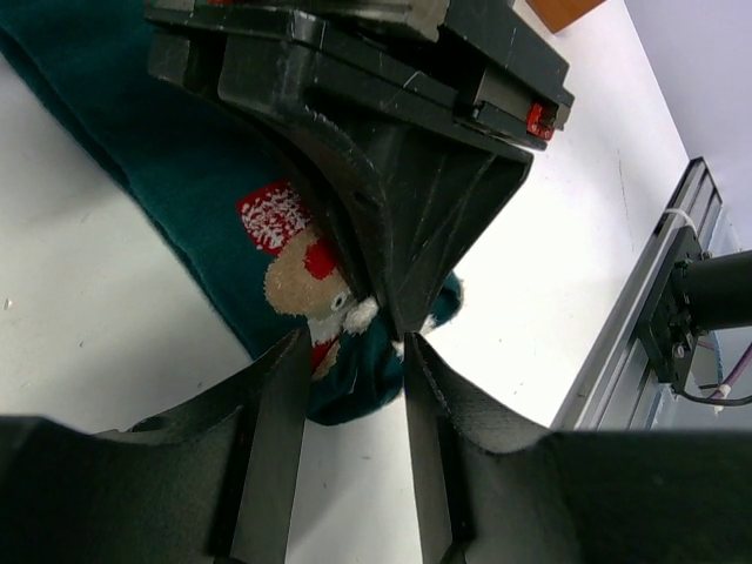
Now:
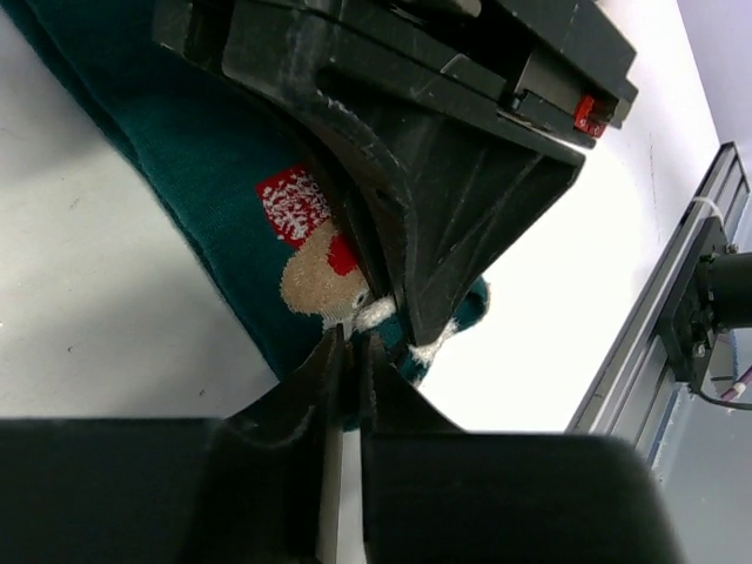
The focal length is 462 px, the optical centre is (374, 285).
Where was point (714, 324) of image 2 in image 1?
[693, 327]
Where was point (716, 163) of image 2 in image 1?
[686, 177]
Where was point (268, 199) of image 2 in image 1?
[246, 214]
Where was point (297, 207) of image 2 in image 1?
[273, 221]
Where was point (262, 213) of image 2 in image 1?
[242, 227]
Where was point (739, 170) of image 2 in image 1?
[710, 183]
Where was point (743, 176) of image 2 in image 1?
[714, 188]
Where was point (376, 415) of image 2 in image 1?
on the gripper
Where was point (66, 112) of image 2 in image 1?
[70, 144]
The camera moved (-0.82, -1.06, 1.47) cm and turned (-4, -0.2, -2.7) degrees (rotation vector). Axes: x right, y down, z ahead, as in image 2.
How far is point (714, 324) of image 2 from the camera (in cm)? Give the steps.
In image 1: (693, 327)
Lens distortion: small
Without the rotation = (693, 327) rotated by (4, 0.2, 2.7) degrees = (692, 310)
Shift in x = 692 - 714 = -22 px
Pixels from centre = 692 - 374 = 318 px
Depth = (focal length * move right - pixels from centre * move ahead) / shift = (462 * (-0.82) - 318 * 1.47) / (-22) = (-378.84 - 467.46) / (-22) = -846.3 / (-22) = 38.5 cm
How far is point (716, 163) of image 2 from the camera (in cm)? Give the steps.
In image 1: (686, 177)
Lens distortion: small
Without the rotation = (686, 177) rotated by (4, 0.2, 2.7) degrees = (700, 157)
Shift in x = 700 - 716 = -16 px
Pixels from centre = 700 - 374 = 326 px
Depth = (focal length * move right - pixels from centre * move ahead) / shift = (462 * (-0.82) - 326 * 1.47) / (-16) = (-378.84 - 479.22) / (-16) = -858.06 / (-16) = 53.6 cm
